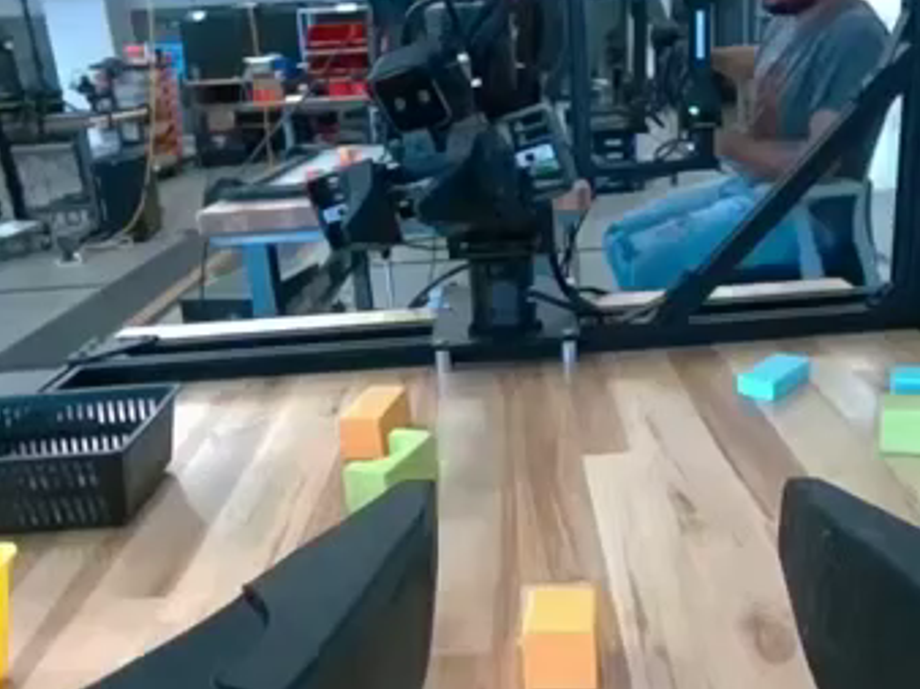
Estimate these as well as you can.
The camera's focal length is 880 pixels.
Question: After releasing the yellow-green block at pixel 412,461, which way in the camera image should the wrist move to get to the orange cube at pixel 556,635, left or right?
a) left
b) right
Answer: b

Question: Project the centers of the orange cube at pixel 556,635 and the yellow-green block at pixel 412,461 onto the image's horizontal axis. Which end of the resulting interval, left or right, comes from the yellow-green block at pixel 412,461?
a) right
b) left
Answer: b

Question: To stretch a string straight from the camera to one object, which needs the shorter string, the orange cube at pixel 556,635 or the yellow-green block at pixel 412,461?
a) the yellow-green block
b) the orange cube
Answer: b

